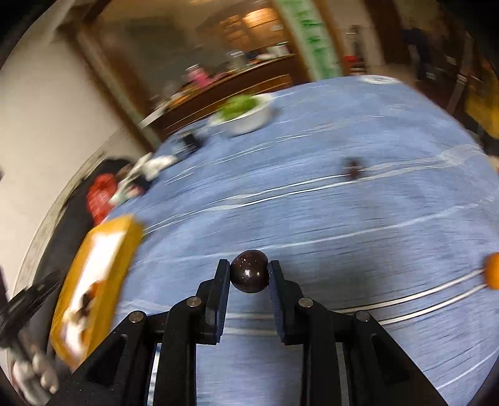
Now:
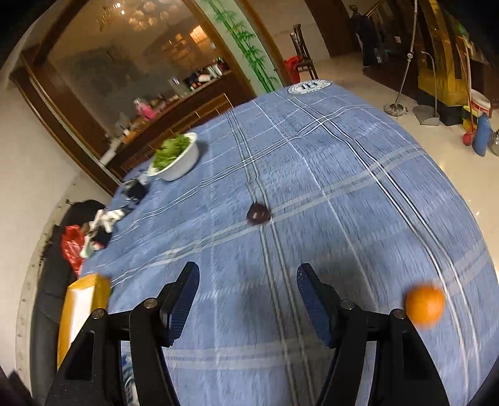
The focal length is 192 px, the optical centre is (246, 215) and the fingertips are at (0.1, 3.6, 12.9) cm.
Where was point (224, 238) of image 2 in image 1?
[310, 189]
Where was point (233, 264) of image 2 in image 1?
[322, 216]
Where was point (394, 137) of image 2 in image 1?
[461, 135]
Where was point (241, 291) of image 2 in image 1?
[333, 242]
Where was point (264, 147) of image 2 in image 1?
[345, 117]
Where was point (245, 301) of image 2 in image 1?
[338, 254]
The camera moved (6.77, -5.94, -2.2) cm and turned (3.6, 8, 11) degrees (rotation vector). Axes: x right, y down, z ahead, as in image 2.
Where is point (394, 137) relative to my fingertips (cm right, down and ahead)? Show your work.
Same point in image 1: (461, 135)
Lens distortion: too large to triangulate
Estimated depth: about 19.7 cm
Right of the camera: about 21.3 cm
Down from the camera: about -11.3 cm
Offset = (right, down, depth) - fingertips = (21.3, -11.3, 19.7) - (0.1, 3.6, 12.9) = (21.2, -14.9, 6.8) cm
Between the fingers? no
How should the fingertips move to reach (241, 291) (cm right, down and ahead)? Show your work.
Same point in image 1: (333, 242)
Lens distortion: too large to triangulate
Estimated depth: about 19.6 cm
Right of the camera: about -0.5 cm
Down from the camera: about 8.1 cm
Offset = (right, down, depth) - fingertips = (-0.5, 8.1, 19.6) - (0.1, 3.6, 12.9) = (-0.6, 4.5, 6.7) cm
Between the fingers? no
